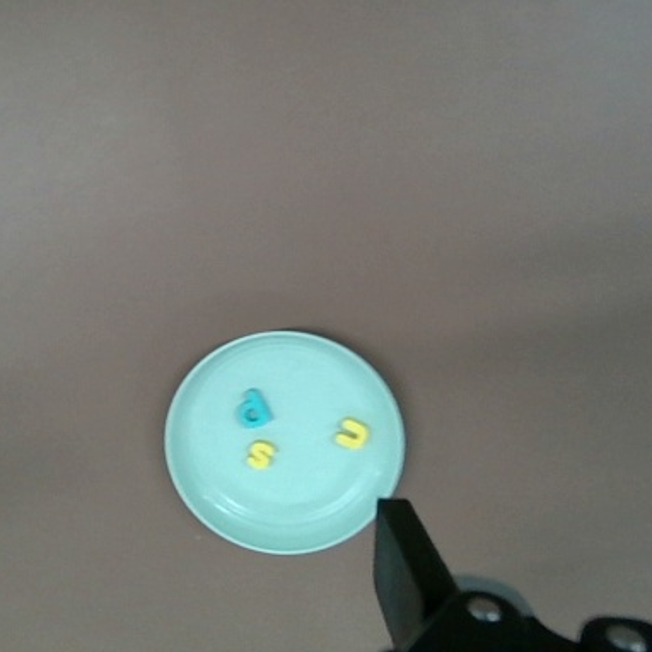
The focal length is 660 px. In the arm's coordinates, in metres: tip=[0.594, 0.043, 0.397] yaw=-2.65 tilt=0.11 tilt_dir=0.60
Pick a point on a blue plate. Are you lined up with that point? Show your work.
Blue plate: at (285, 436)
Where the gripper would land: (267, 281)
Error right in the picture: about 0.015 m
Error up in the picture: about -0.135 m
Picture right, in the arm's axes = (cos(yaw), sin(yaw)) = (cos(-2.65), sin(-2.65)) = (-0.882, -0.472)
Picture up, in the arm's axes = (-sin(yaw), cos(yaw)) = (0.472, -0.882)
Move = error right * picture right + error up * picture up = 0.015 * (-0.882, -0.472) + (-0.135) * (0.472, -0.882) = (-0.077, 0.112) m
New position = tip + move = (0.594, 0.043) + (-0.077, 0.112) = (0.517, 0.155) m
Length of the move = sqrt((-0.077)^2 + 0.112^2) = 0.136 m
Lined up (within 0.02 m)? 0.136 >= 0.02, so no
